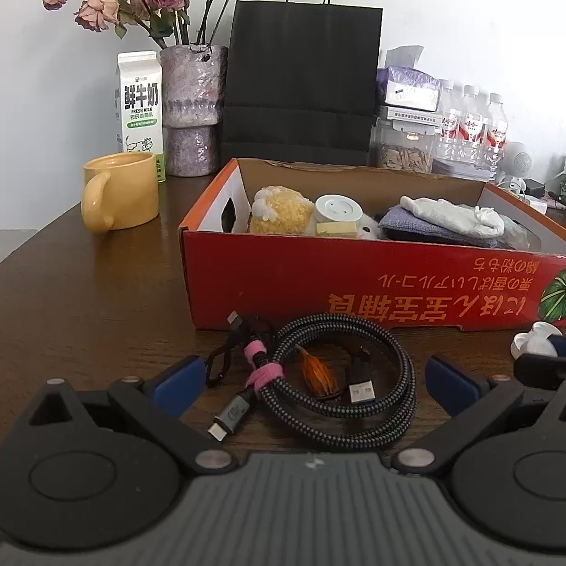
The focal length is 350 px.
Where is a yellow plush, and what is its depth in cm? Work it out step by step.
Position in the image: (283, 211)
Opposite edges: (251, 209), (313, 211)
Apparent size = √((313 - 251)² + (211 - 209)²) = 62 px
Actual size ≈ 5.1 cm
Distance = focal length · actual size / apparent size = 350 · 5.1 / 62 = 28.8 cm
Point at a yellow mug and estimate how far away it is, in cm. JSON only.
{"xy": [121, 184], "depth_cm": 33.3}
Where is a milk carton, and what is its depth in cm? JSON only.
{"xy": [138, 68], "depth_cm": 43.3}
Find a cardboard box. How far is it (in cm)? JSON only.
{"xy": [277, 278], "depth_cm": 20.2}
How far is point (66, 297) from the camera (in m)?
0.236
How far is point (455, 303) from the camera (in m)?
0.224
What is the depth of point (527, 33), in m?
0.545
